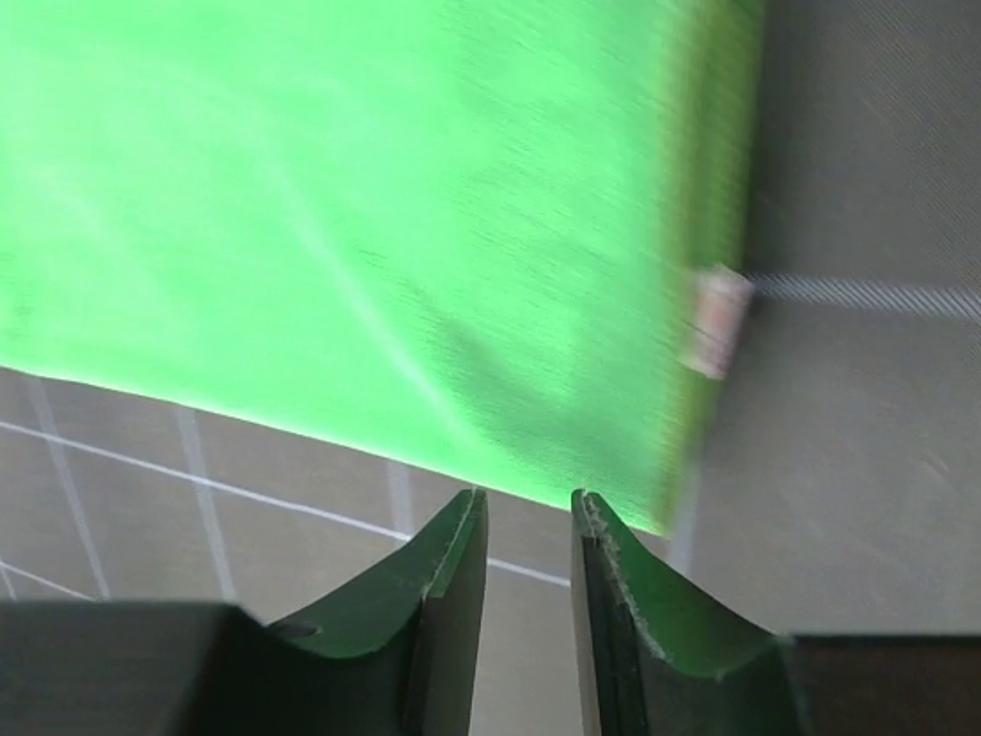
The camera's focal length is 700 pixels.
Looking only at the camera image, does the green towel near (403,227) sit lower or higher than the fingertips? In the camera image, the green towel near (403,227) appears higher than the fingertips.
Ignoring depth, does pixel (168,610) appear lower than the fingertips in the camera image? Yes.
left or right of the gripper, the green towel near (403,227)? For the green towel near (403,227), it's left.
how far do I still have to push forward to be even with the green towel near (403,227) Looks like 82 mm.
